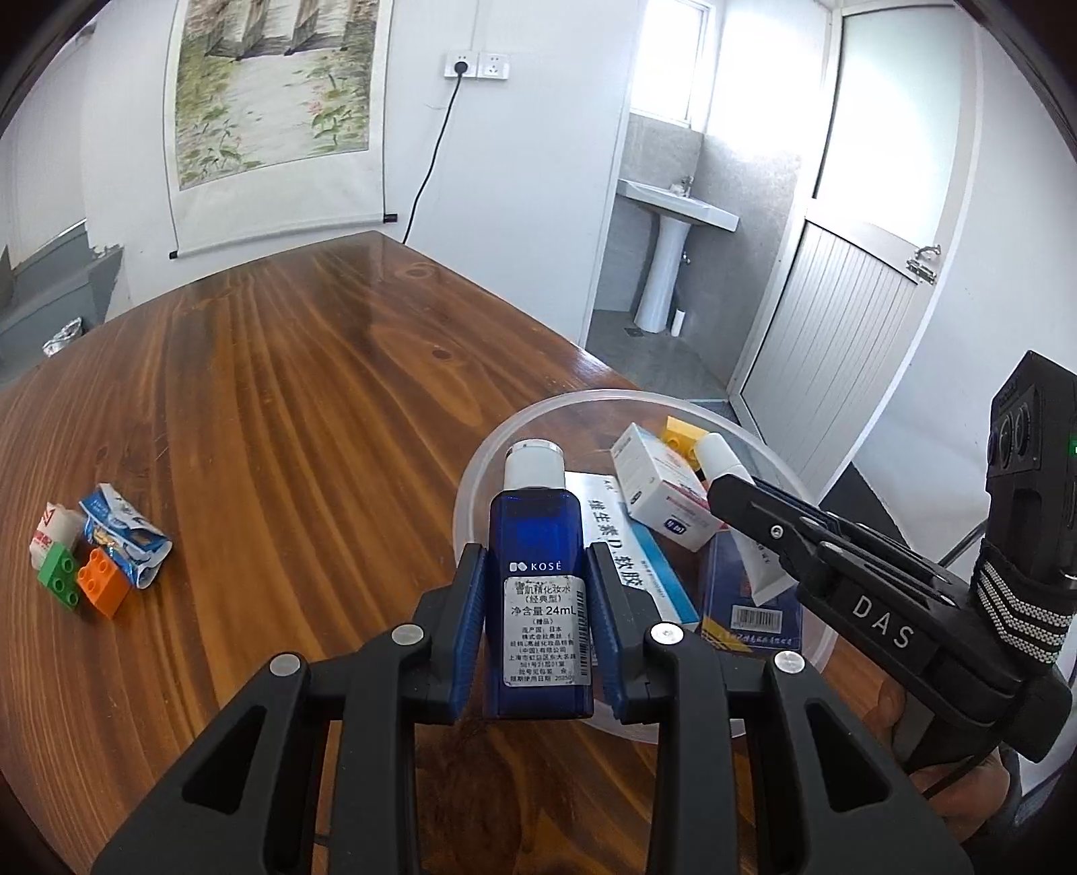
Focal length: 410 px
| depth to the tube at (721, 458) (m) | 0.169 |
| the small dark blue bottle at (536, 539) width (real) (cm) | 2.4 |
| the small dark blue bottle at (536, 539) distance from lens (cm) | 11.4 |
